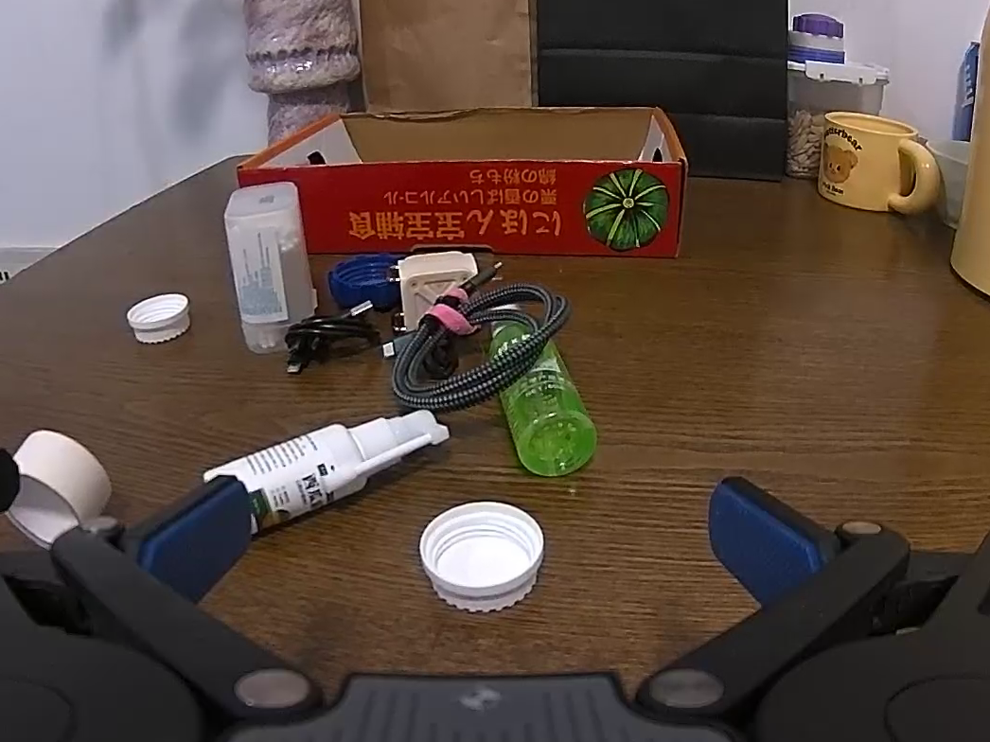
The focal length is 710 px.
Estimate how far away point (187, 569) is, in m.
0.10
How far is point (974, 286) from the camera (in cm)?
41.2
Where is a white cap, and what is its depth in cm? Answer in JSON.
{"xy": [482, 556], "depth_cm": 22.2}
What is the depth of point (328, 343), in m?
0.38
